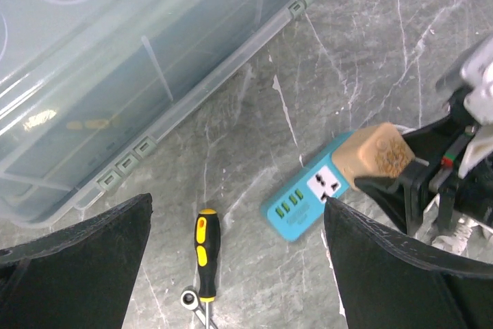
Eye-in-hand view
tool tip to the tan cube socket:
0.20 metres.
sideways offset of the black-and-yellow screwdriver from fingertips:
Left by 0.04 metres.
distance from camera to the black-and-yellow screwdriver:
0.33 metres.
